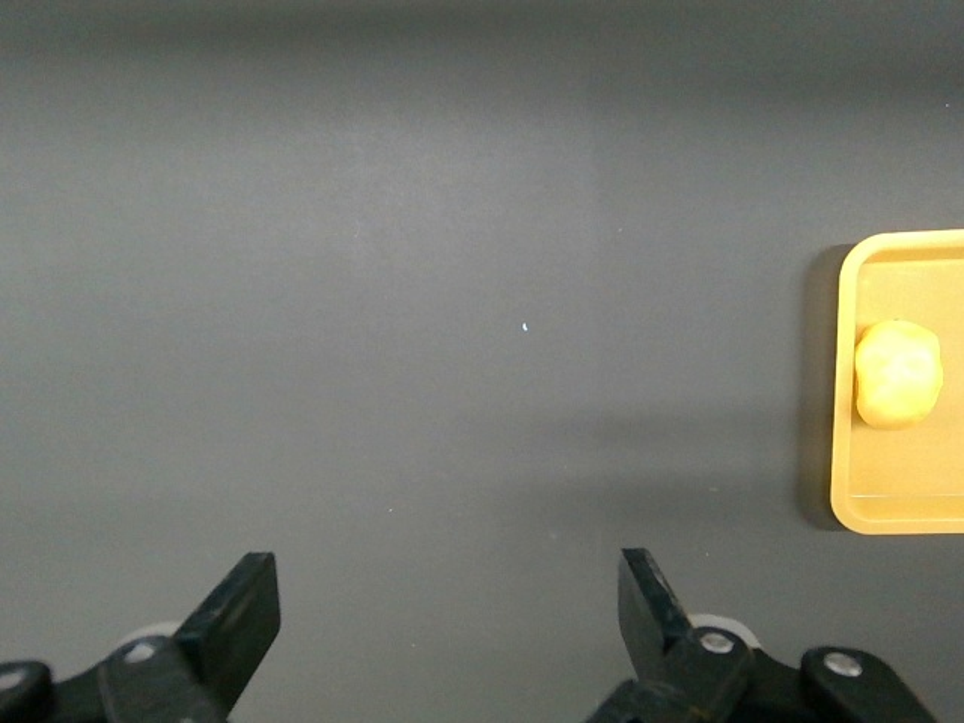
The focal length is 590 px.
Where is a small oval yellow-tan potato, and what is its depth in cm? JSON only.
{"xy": [898, 368], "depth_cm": 48.3}
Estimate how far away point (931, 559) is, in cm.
54.7
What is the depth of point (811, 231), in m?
0.513
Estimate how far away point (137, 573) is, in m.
0.598
